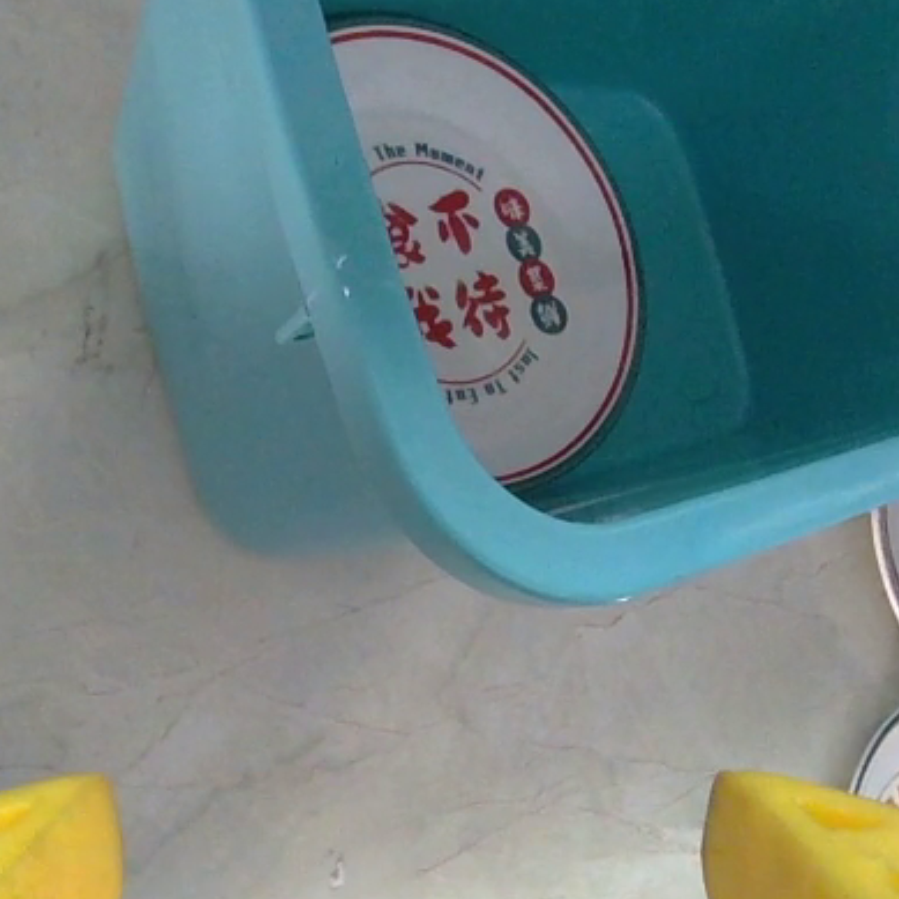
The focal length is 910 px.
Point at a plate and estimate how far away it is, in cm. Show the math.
Position in the image: (502, 211)
Edge pixels: (440, 30), (581, 453)
Apparent size = sqrt((581 - 440)**2 + (453 - 30)**2) = 446 px
Real size ~ 16.8 cm
Depth = focal length * real size / apparent size = 910 * 16.8 / 446 = 34.3 cm
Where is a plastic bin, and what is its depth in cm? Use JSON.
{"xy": [893, 123], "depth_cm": 37.2}
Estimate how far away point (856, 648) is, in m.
0.462
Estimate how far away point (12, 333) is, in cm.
29.6
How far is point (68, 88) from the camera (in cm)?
31.9
